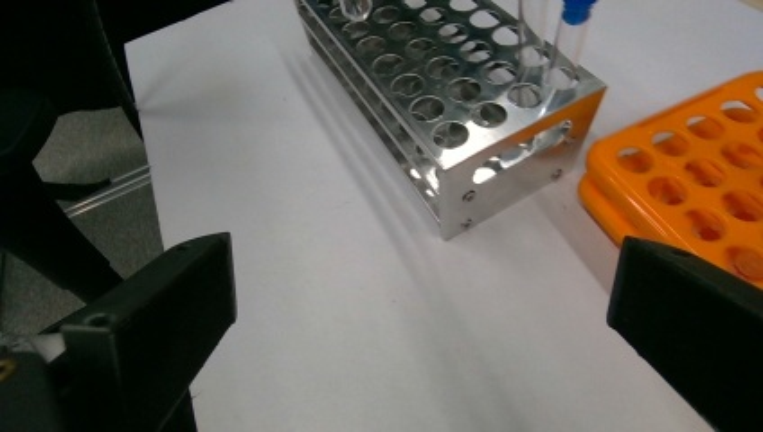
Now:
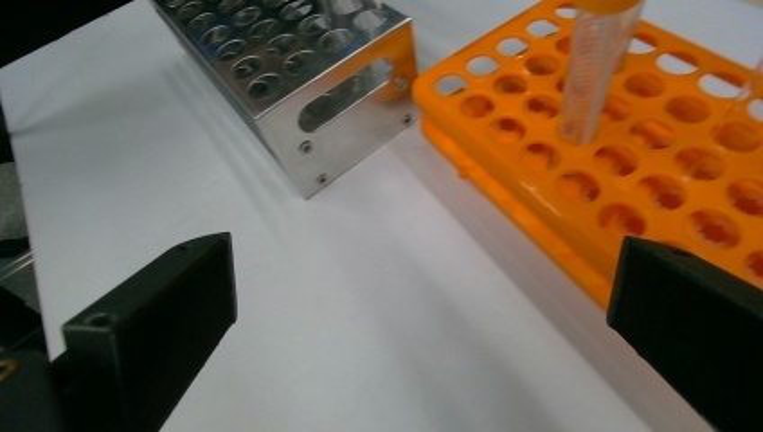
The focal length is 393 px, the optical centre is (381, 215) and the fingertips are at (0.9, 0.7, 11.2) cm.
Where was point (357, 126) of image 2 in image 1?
[514, 178]
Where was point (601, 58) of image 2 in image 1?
out of view
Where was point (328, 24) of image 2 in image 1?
[513, 75]
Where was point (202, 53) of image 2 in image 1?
[374, 82]
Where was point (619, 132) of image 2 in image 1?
out of view
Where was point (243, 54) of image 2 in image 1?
[421, 93]
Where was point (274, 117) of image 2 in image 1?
[457, 171]
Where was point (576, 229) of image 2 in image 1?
out of view
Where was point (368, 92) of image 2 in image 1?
[539, 148]
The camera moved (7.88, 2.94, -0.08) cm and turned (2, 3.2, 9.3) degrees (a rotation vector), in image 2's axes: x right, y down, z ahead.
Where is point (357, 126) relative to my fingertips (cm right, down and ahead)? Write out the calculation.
Match in image 1: (514, 178)
Lens distortion: small
Without the rotation = (514, 178) rotated by (-2, -3.2, -9.3) degrees = (483, 173)
Parallax in x = 483 - 357 = 126 px
Pixels from centre = 483 - 381 = 102 px
Depth = (focal length × move right - pixels from centre × move ahead) / parallax = (393 × 7.88 - 102 × (-0.08)) / 126 = (3096.84 - (-8.16)) / 126 = 3105 / 126 = 24.6 cm
Right of the camera = (x - centre x) × depth / focal length = (357 - 381) × 24.6 / 393 = -1.5 cm
Down from the camera = (y - centre y) × depth / focal length = (126 - 215) × 24.6 / 393 = -5.6 cm
Offset = (right, down, depth) - fingertips = (-1.5, -5.6, 24.6) - (0.9, 0.7, 11.2) = (-2.4, -6.3, 13.4) cm
Between the fingers? no
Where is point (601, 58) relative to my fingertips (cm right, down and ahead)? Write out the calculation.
Match in image 1: out of view, so can't triangulate
Estimated depth ≈ 13.7 cm
Right of the camera = (x - centre x) × depth / focal length = (601 - 381) × 13.7 / 393 = 7.7 cm
Down from the camera = (y - centre y) × depth / focal length = (58 - 215) × 13.7 / 393 = -5.5 cm
Offset = (right, down, depth) - fingertips = (7.7, -5.5, 13.7) - (0.9, 0.7, 11.2) = (6.8, -6.2, 2.5) cm
Between the fingers? no
